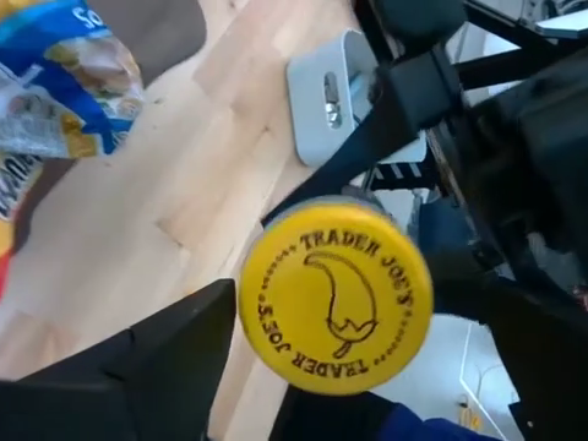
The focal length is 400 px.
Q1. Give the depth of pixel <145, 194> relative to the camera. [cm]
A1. 31.4 cm

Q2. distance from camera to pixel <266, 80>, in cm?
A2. 41.9 cm

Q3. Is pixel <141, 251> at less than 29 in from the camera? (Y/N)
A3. Y

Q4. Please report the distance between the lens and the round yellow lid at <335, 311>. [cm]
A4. 9.7 cm

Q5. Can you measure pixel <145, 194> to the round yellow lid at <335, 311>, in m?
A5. 0.254 m

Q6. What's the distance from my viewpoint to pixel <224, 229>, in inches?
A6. 14.7 in

